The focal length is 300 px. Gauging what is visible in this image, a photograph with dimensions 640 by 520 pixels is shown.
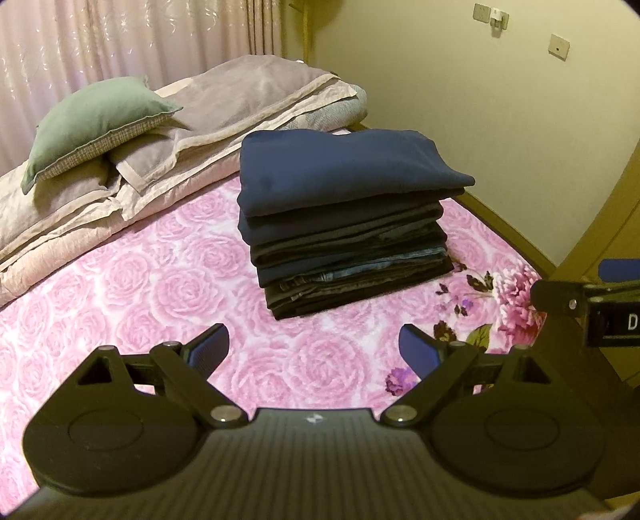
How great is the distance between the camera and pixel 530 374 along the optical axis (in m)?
0.07

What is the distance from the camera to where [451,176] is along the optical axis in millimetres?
406

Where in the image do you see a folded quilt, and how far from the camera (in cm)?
(120, 184), 55.2 cm

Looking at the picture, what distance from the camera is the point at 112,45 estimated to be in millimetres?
892

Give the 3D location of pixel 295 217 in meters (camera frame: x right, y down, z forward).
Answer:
(-0.030, -0.053, 0.395)

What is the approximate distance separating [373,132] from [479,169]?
1094 millimetres

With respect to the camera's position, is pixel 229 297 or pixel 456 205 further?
pixel 456 205

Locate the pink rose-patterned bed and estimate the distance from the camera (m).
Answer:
(160, 288), 0.524 m

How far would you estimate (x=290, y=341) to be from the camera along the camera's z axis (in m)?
0.47

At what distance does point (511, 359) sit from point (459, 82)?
1497 mm

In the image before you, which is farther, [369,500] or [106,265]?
[106,265]

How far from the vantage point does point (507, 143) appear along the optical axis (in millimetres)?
1093

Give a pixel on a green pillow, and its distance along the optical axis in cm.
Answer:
[92,120], 44.5 cm

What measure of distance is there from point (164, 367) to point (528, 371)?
4.54 inches

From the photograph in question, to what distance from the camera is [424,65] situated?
1207 mm

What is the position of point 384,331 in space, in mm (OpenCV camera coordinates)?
(113, 125, 480)

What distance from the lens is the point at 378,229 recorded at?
0.43m

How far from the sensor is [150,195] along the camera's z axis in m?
0.57

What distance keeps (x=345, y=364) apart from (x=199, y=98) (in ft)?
2.50

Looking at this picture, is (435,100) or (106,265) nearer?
(106,265)
